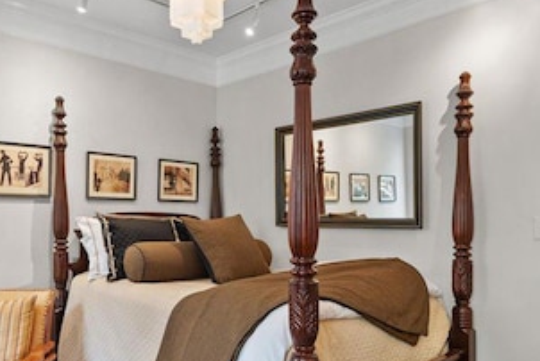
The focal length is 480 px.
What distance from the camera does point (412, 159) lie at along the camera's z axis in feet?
10.8

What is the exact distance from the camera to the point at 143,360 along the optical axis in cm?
237

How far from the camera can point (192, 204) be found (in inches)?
166

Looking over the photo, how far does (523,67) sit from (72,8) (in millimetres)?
2848

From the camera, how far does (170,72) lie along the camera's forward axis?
412 centimetres

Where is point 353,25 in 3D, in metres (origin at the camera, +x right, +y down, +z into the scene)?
(0.56, -1.07, 3.60)

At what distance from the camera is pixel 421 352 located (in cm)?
244

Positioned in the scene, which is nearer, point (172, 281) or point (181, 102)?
point (172, 281)

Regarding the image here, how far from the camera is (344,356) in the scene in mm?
1982

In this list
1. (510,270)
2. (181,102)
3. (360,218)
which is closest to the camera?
(510,270)

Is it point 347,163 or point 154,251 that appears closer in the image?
point 154,251

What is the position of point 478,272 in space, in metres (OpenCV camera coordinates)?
(1.21, 0.56, 2.94)

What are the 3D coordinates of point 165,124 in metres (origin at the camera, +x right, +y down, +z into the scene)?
(-0.91, -0.46, 4.04)

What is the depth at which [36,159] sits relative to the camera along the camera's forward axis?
318 cm

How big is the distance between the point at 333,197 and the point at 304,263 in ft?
6.14

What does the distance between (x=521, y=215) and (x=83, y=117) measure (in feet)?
9.65

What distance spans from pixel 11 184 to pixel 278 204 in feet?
6.71

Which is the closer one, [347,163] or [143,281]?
[143,281]

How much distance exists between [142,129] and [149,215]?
2.39 feet

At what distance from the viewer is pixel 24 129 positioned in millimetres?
3142

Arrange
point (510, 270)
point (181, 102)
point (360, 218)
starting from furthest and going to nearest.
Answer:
1. point (181, 102)
2. point (360, 218)
3. point (510, 270)

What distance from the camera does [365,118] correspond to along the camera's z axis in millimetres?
3501

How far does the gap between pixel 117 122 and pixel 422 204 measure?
232 cm
